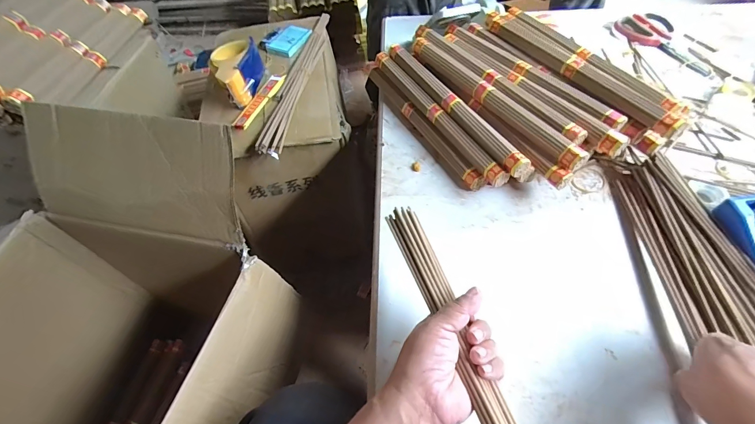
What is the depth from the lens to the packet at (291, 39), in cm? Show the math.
Opposite edges: (272, 54), (304, 27)
Actual span parallel to the image plane ~ 8.8 cm
Apparent span = sqrt((304 - 272)**2 + (54 - 27)**2) = 42 px
Focal length ~ 360 px
Depth = focal length * actual span / apparent span = 360 * 8.8 / 42 = 75.4 cm
